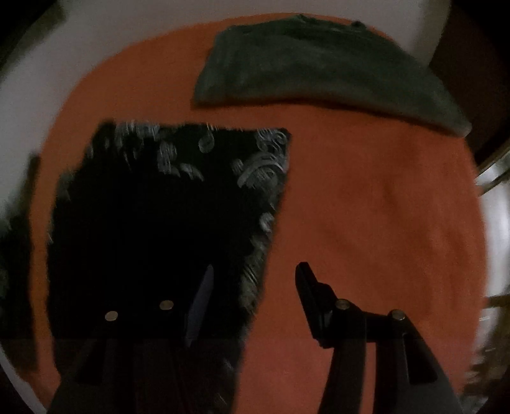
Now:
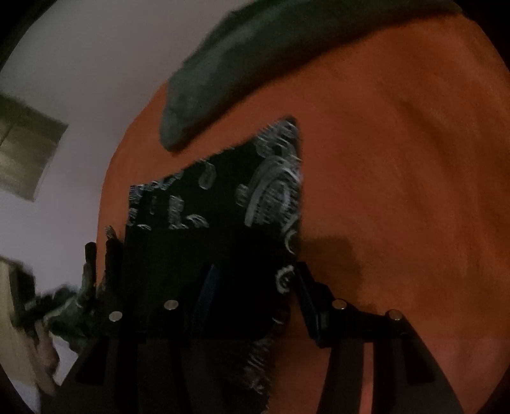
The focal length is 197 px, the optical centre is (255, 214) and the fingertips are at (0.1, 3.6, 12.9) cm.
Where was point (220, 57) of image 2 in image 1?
[289, 63]
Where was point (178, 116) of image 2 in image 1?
[228, 82]
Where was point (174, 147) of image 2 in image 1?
[203, 105]
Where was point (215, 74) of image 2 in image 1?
[277, 73]
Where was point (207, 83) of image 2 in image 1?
[266, 73]
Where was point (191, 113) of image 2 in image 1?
[241, 88]
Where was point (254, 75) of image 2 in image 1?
[296, 93]
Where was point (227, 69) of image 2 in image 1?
[287, 76]
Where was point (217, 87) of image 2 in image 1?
[274, 84]
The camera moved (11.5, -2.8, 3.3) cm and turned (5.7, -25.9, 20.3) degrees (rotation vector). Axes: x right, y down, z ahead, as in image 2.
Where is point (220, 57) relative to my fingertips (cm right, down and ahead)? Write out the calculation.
Match in image 1: (289, 63)
Lens distortion: large, but it has little effect on this depth
With the camera's turn undone = (289, 63) rotated by (-5.7, 25.9, -20.3) degrees = (327, 57)
Shift in x = 327 − 220 = 107 px
Pixels from centre = 327 − 255 = 72 px
Depth = (focal length × move right − pixels from centre × move ahead) / shift = (197 × 11.5 − 72 × 3.3) / 107 = (2265.5 − 237.6) / 107 = 2027.9 / 107 = 19.0 cm
Right of the camera ≈ -4.5 cm
Down from the camera ≈ -20.1 cm
Offset = (right, down, depth) − fingertips = (-4.5, -20.1, 19.0) − (0.1, 3.6, 12.9) = (-4.6, -23.7, 6.1) cm
Between the fingers? no
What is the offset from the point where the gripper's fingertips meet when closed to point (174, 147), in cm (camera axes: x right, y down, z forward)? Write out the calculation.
Match in image 1: (203, 105)
Lens distortion: large, but it has little effect on this depth
With the camera's turn undone = (203, 105) rotated by (-5.7, 25.9, -20.3) degrees = (264, 141)
Shift in x = 264 − 174 = 90 px
Pixels from centre = 264 − 255 = 9 px
Depth = (focal length × move right − pixels from centre × move ahead) / shift = (197 × 11.5 − 9 × 3.3) / 90 = (2265.5 − 29.7) / 90 = 2235.8 / 90 = 24.8 cm
Right of the camera ≈ -11.3 cm
Down from the camera ≈ -9.3 cm
Offset = (right, down, depth) − fingertips = (-11.3, -9.3, 24.8) − (0.1, 3.6, 12.9) = (-11.4, -12.9, 11.9) cm
Between the fingers? no
